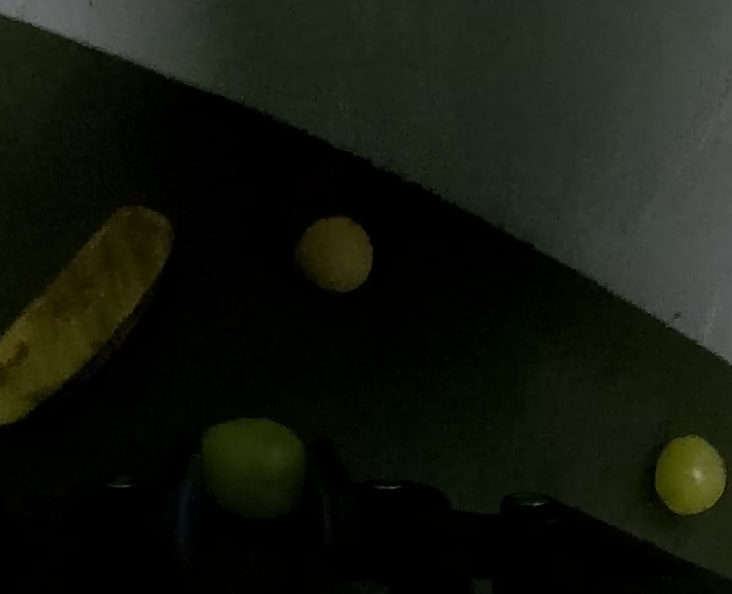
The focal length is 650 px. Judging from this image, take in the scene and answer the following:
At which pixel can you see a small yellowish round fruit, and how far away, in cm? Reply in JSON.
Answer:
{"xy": [335, 254], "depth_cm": 22.0}

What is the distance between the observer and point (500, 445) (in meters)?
0.208

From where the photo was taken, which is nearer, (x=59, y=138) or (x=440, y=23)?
(x=440, y=23)

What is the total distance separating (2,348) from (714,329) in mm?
265

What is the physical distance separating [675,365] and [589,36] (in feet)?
0.417

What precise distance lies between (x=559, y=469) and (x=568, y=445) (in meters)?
0.010

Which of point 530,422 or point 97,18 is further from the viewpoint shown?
point 97,18

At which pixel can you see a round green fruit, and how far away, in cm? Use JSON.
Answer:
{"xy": [253, 467], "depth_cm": 13.7}

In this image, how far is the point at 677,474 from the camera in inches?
7.44

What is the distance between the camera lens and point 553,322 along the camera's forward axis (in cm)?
24.5

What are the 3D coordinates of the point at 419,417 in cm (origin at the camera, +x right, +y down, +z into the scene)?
(1.8, 3.9, 21.1)

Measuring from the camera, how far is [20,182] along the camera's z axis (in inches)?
10.12

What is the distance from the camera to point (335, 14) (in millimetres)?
250

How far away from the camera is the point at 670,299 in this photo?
0.827 ft

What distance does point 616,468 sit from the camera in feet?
0.680

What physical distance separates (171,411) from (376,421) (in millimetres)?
65

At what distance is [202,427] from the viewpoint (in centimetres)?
19.7

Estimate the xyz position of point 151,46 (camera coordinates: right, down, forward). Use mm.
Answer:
(-109, -132, 314)

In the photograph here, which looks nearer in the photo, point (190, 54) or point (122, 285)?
point (122, 285)
